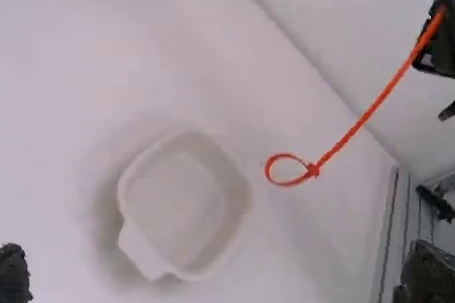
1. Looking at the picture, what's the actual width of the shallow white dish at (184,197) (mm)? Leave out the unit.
147
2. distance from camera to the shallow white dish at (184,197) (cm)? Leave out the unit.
48.1
